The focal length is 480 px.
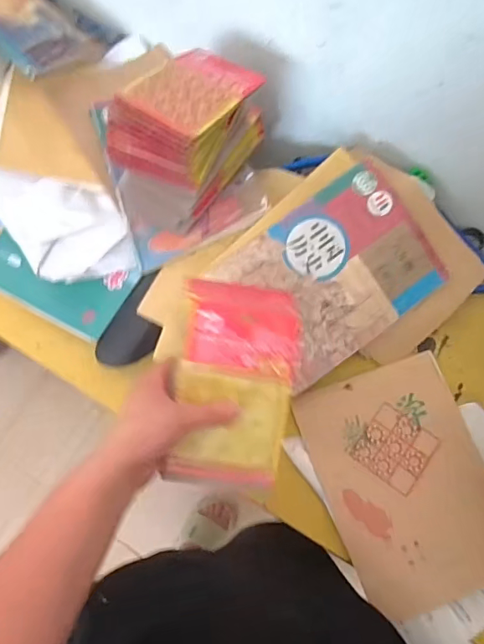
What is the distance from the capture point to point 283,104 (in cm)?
65.8

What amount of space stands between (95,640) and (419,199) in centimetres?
58.2

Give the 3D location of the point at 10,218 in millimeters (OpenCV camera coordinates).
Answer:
(-296, -132, 612)

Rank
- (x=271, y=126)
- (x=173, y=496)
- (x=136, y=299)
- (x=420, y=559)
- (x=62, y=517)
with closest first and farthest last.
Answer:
(x=62, y=517)
(x=420, y=559)
(x=136, y=299)
(x=271, y=126)
(x=173, y=496)

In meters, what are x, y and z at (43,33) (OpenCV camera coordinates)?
(-0.262, -0.382, 0.631)

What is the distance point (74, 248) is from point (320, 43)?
394 millimetres

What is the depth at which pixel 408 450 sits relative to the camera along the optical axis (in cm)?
57.0

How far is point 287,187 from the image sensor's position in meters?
0.595

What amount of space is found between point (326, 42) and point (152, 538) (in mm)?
1110

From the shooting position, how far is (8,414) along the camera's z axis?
56.87 inches

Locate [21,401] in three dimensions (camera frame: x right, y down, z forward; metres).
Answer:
(-0.668, 0.242, 1.447)

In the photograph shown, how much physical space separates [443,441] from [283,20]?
0.536 meters

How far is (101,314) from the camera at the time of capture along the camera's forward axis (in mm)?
624

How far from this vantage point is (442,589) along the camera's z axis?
51.0cm

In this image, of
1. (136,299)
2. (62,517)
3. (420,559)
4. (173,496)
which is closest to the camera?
(62,517)

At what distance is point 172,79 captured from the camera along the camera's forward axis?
505 millimetres

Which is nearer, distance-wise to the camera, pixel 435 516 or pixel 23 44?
pixel 435 516

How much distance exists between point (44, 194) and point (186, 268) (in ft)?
0.725

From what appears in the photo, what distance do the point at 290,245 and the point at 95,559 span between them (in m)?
0.391

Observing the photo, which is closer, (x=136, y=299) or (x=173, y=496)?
(x=136, y=299)

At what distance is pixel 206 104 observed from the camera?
0.497 m

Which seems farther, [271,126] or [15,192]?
[271,126]

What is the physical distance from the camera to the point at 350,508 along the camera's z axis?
1.809ft
